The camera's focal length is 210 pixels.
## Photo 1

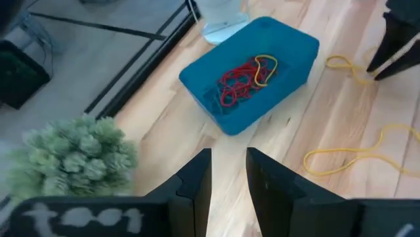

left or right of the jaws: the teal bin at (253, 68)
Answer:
The teal bin at (253, 68)? right.
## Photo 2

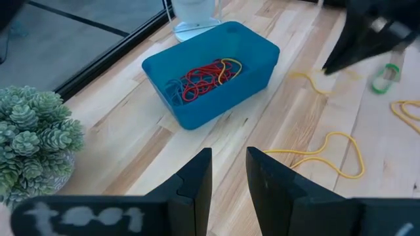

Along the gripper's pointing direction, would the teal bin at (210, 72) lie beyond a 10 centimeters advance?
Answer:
yes
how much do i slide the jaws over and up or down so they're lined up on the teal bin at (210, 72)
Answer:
Roughly 1.3 centimeters to the left and 0.5 centimeters up.
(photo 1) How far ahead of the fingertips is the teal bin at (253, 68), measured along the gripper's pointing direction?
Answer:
It's 29.2 centimeters.
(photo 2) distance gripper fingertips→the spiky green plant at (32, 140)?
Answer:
The fingertips are 19.9 centimeters from the spiky green plant at (32, 140).
